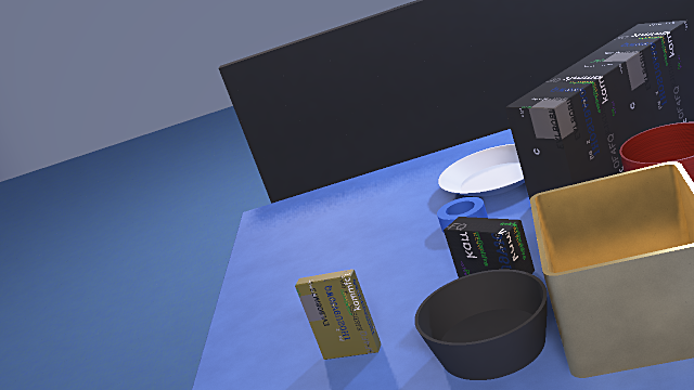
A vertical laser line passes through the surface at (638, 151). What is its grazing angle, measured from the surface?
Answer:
0 deg
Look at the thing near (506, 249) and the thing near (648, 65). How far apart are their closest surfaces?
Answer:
11 cm
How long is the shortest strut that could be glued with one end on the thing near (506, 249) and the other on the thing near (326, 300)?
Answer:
11 cm
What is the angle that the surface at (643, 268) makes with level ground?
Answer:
90 deg
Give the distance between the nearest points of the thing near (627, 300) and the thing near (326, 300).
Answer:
15 cm
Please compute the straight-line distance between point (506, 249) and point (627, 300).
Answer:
17 cm
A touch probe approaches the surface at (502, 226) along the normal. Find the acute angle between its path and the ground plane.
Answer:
89 deg
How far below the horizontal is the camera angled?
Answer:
20 deg
